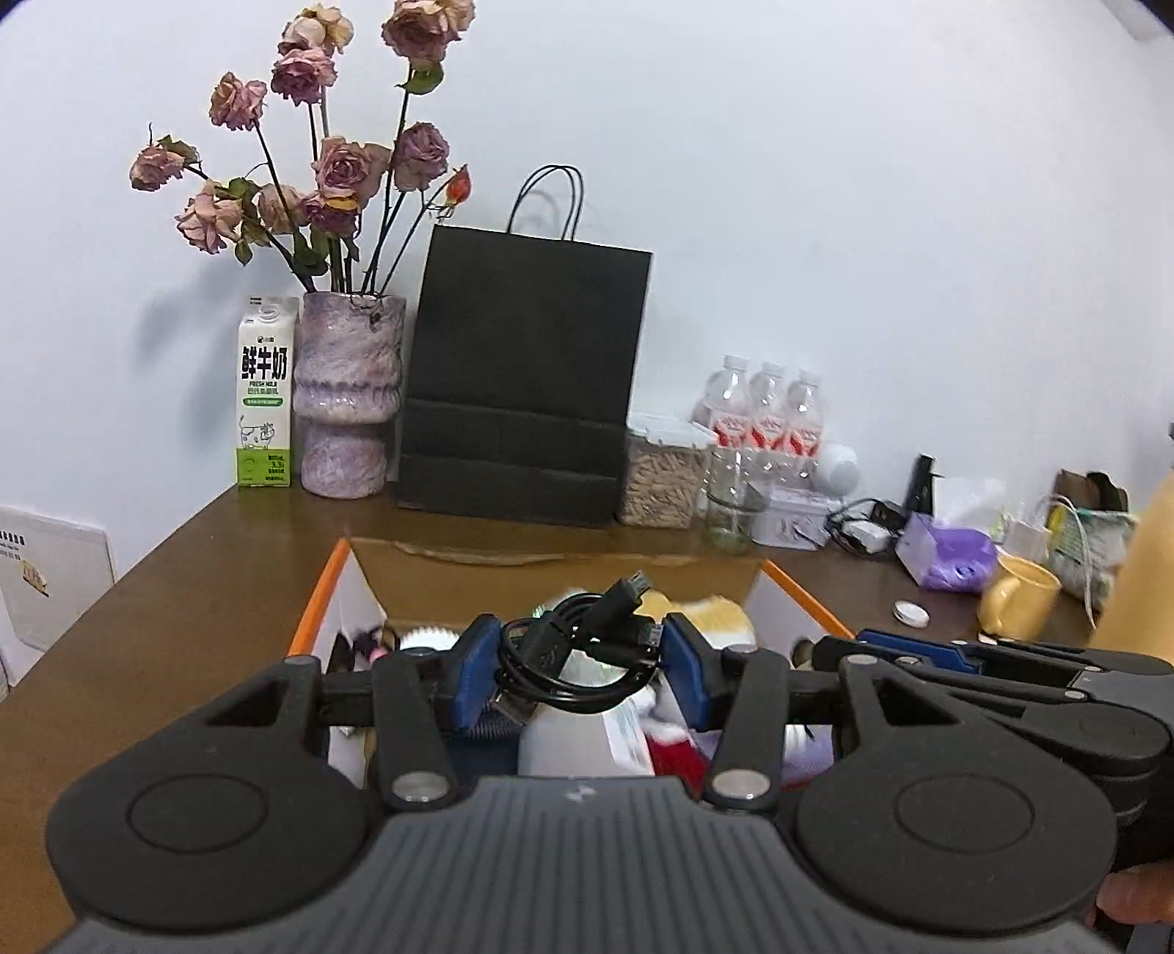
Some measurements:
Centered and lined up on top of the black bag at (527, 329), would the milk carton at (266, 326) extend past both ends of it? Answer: No
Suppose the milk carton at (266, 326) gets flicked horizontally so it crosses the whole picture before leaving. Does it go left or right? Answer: Right
